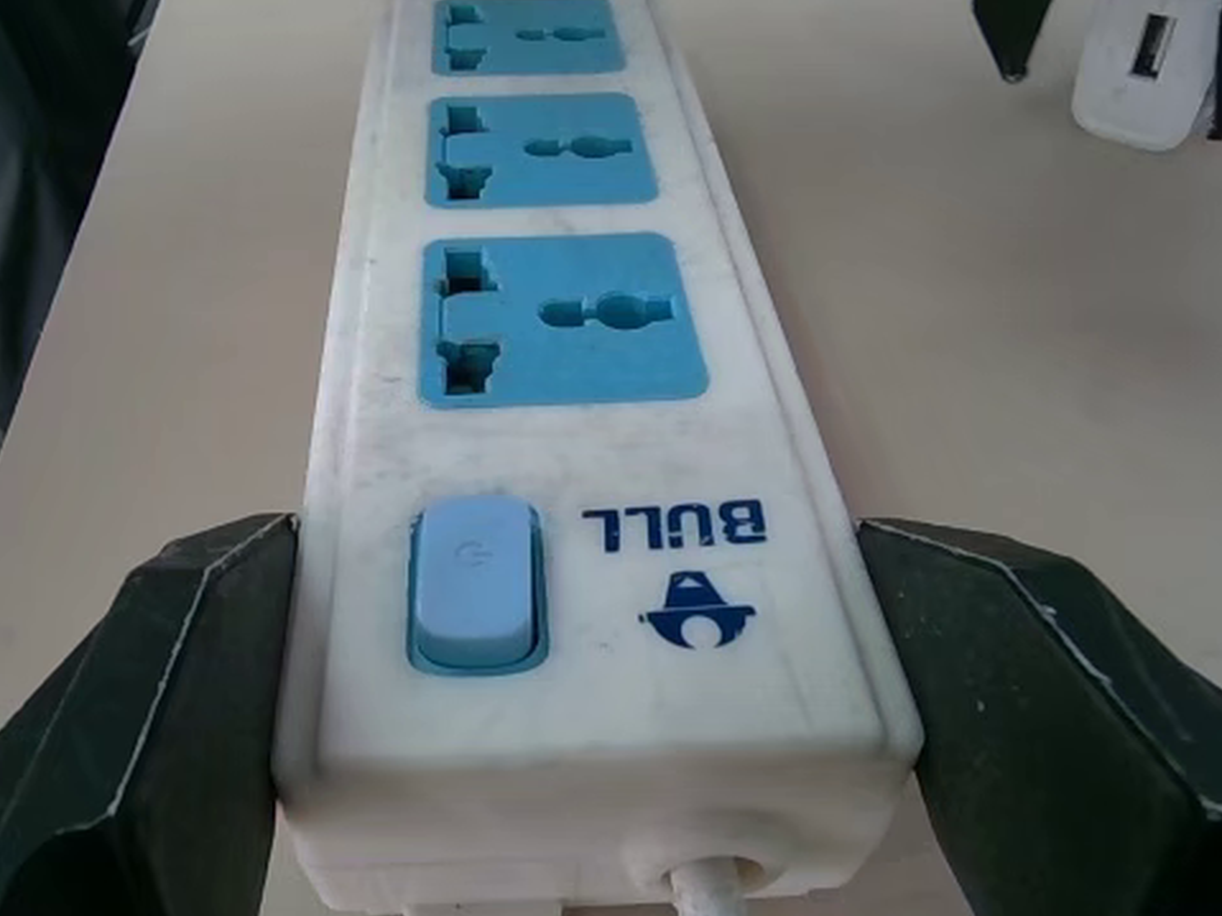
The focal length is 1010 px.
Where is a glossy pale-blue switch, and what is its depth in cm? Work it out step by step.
Position in the image: (468, 583)
Opposite edges: (406, 584), (544, 584)
Apparent size = 544 - 406 = 138 px
Actual size ≈ 1.2 cm
Distance = focal length × actual size / apparent size = 1010 × 1.2 / 138 = 8.8 cm
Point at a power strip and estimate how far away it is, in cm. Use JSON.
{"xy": [590, 611], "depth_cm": 9.0}
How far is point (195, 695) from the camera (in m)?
0.069
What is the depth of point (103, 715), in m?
0.064
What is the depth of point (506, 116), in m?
0.158
